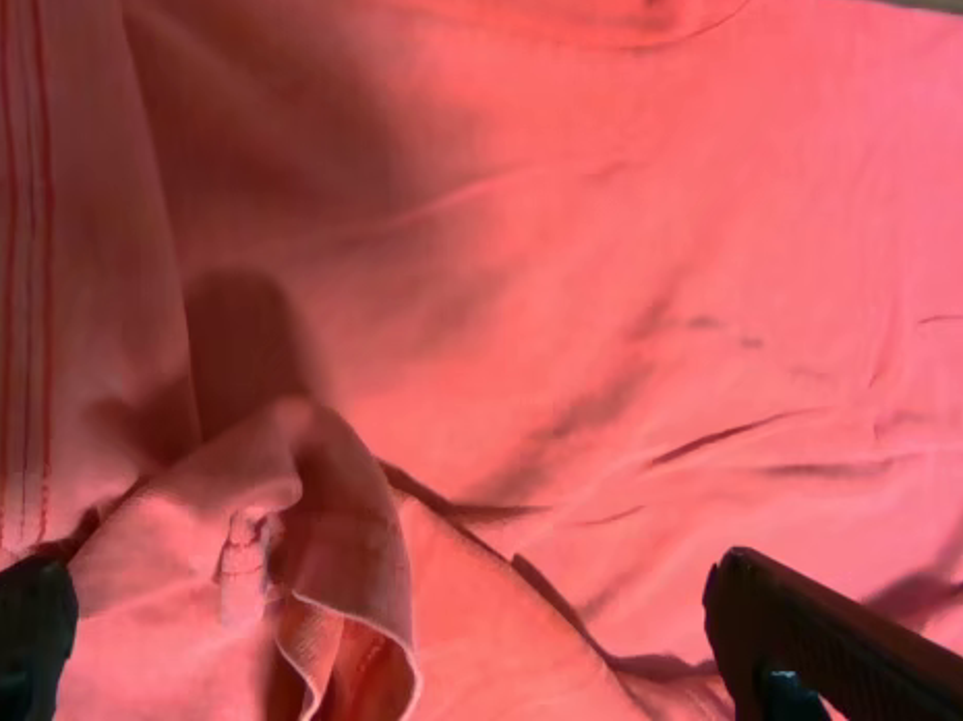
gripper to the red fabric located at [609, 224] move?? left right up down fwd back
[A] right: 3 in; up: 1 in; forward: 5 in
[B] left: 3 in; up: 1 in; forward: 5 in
[A] right: 3 in; up: 1 in; forward: 5 in
